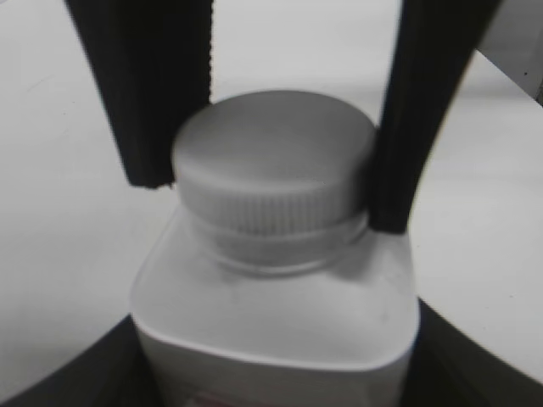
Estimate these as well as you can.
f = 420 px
<question>Based on this photo, what's the distance between the spot at pixel column 301, row 74 and the spot at pixel column 104, row 270? Answer in inches. Round it. Answer in a sentence.</question>
<answer>The Euclidean distance from the spot at pixel column 301, row 74 to the spot at pixel column 104, row 270 measures 9 inches.</answer>
<question>Based on this photo, what's the distance between the spot at pixel column 532, row 290 and the spot at pixel column 325, row 89? Answer in inches. Round it. Answer in a sentence.</question>
<answer>The Euclidean distance from the spot at pixel column 532, row 290 to the spot at pixel column 325, row 89 measures 8 inches.</answer>
<question>Based on this photo, what's the distance between the spot at pixel column 67, row 202 and the spot at pixel column 57, row 126? Answer in inches. Round it. Answer in a sentence.</question>
<answer>The Euclidean distance from the spot at pixel column 67, row 202 to the spot at pixel column 57, row 126 measures 3 inches.</answer>
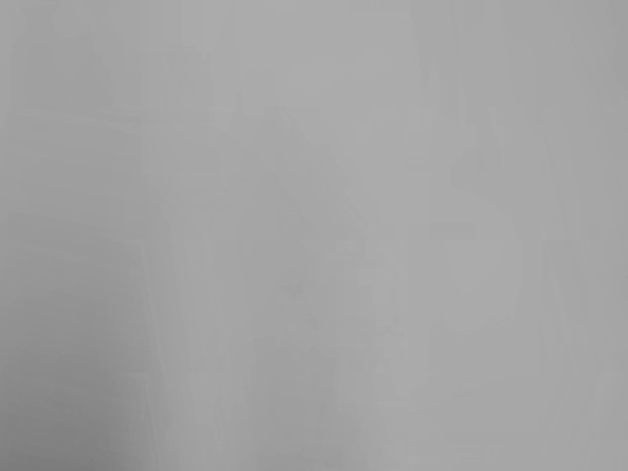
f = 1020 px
<question>Based on this photo, what's the distance between the spot at pixel column 155, row 130 and the spot at pixel column 253, row 44? Answer in inches. Round it. Answer in a sentence.</question>
<answer>The Euclidean distance from the spot at pixel column 155, row 130 to the spot at pixel column 253, row 44 measures 2 inches.</answer>
<question>Based on this photo, what's the distance between the spot at pixel column 172, row 121 and the spot at pixel column 622, row 305? Answer in inches. Round it. Answer in a sentence.</question>
<answer>The Euclidean distance from the spot at pixel column 172, row 121 to the spot at pixel column 622, row 305 measures 7 inches.</answer>
<question>Based on this photo, what's the distance between the spot at pixel column 487, row 397 and the spot at pixel column 115, row 105? Answer in inches. Round it. Answer in a sentence.</question>
<answer>The Euclidean distance from the spot at pixel column 487, row 397 to the spot at pixel column 115, row 105 measures 7 inches.</answer>
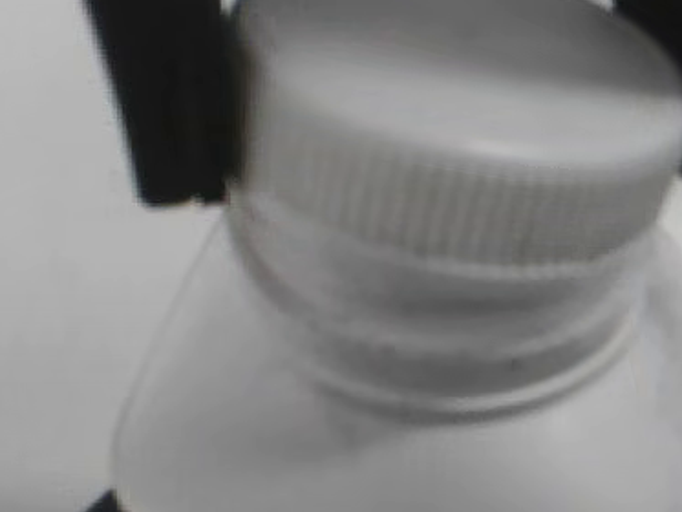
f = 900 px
<question>Based on this photo, what's the distance between the spot at pixel column 21, row 284 and the spot at pixel column 35, row 6? Answer in inches. Round it. Answer in a sentence.</question>
<answer>The Euclidean distance from the spot at pixel column 21, row 284 to the spot at pixel column 35, row 6 measures 5 inches.</answer>
<question>Based on this photo, what's the distance between the spot at pixel column 21, row 119 and the spot at pixel column 121, row 348? Answer in inches. Round it. Answer in a sentence.</question>
<answer>The Euclidean distance from the spot at pixel column 21, row 119 to the spot at pixel column 121, row 348 measures 4 inches.</answer>
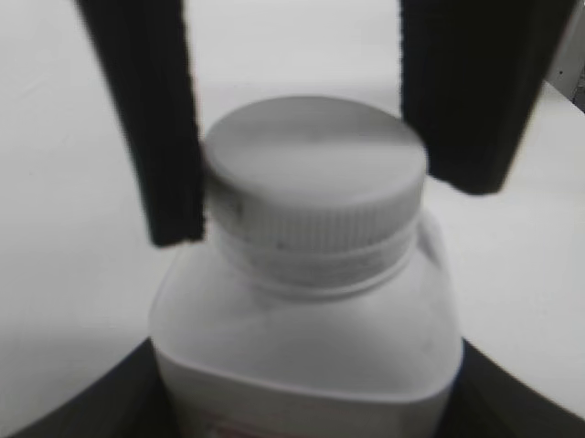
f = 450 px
<question>Based on this photo, what's the distance between the spot at pixel column 47, row 198 and the spot at pixel column 575, row 226? Answer in inches. Round it. Answer in a sentence.</question>
<answer>The Euclidean distance from the spot at pixel column 47, row 198 to the spot at pixel column 575, row 226 measures 10 inches.</answer>
<question>Based on this photo, what's the distance between the spot at pixel column 558, row 388 and the spot at pixel column 118, row 218? Answer in inches. Round it. Answer in a sentence.</question>
<answer>The Euclidean distance from the spot at pixel column 558, row 388 to the spot at pixel column 118, row 218 measures 8 inches.</answer>
